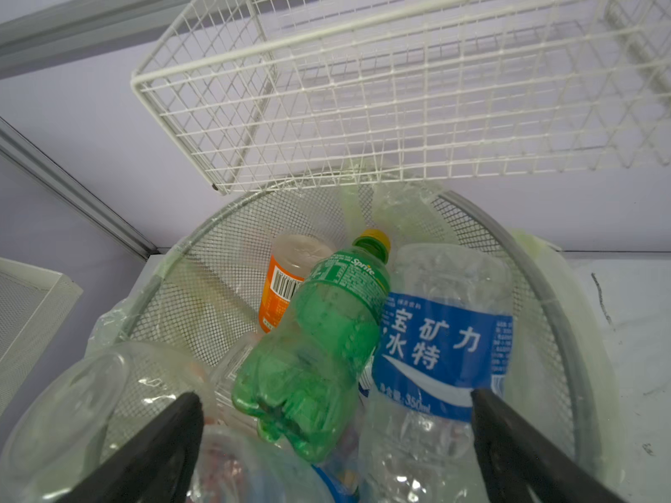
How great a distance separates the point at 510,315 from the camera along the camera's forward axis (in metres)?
0.14

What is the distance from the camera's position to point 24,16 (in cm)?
28.5

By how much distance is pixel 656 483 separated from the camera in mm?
296

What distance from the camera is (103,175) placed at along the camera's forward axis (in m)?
0.49

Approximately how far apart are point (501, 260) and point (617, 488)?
9.4 cm

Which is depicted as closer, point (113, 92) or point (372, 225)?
point (372, 225)

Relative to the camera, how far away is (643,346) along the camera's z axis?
35.5cm

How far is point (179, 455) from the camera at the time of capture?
0.277ft

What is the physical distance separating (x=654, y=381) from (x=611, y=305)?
0.09 metres

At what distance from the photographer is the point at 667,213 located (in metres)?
0.36

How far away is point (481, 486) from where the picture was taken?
122mm

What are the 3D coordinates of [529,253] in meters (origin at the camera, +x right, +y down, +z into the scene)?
(0.108, 0.001, 0.159)

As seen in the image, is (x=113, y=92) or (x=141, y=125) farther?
(x=141, y=125)

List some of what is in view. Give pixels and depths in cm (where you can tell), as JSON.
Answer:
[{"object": "blue-labelled bottle", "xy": [441, 343], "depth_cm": 13.7}, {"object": "green bottle", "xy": [327, 348]}]

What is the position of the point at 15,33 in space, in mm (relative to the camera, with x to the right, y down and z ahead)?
(-339, -217, 290)

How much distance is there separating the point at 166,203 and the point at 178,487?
0.54 meters

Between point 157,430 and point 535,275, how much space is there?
0.17 m

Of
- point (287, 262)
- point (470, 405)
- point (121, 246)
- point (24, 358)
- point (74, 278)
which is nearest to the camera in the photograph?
point (470, 405)
